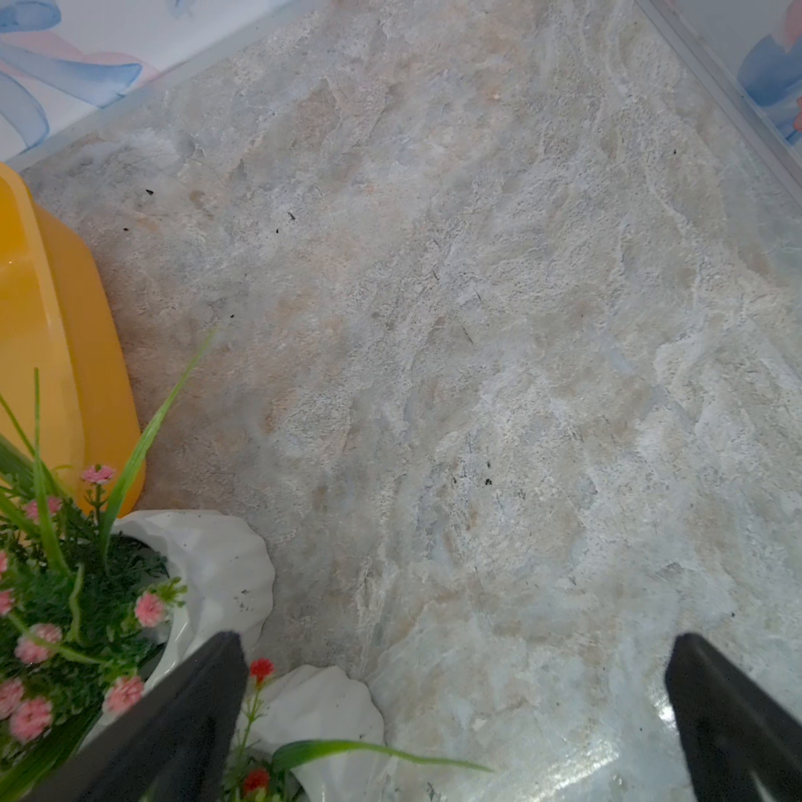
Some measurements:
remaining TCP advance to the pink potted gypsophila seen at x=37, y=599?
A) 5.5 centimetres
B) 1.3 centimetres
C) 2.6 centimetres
A
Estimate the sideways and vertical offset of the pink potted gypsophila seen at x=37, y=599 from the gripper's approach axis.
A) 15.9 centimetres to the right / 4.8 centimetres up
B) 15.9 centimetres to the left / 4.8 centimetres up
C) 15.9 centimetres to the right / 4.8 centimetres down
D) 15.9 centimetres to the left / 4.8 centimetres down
D
